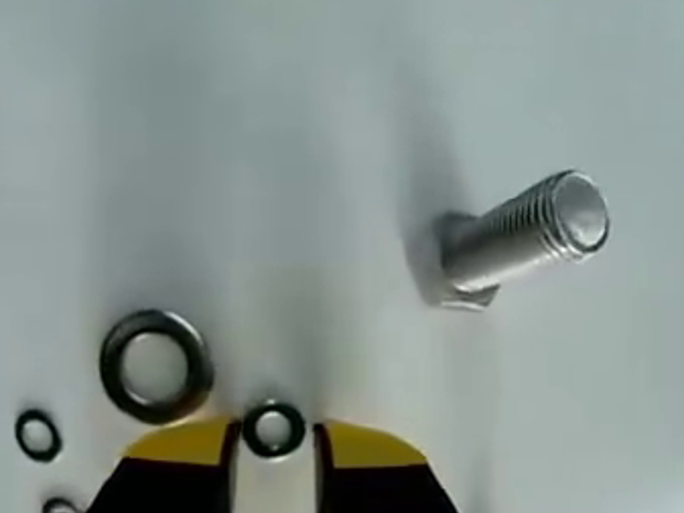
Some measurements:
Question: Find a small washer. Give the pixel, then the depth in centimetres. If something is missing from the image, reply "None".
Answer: column 277, row 430, 12.6 centimeters

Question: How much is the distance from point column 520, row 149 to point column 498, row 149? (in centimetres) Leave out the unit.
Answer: 1.1

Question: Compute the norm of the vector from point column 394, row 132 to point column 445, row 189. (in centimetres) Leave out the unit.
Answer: 2.7

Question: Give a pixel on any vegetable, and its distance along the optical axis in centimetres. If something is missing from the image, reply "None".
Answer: None

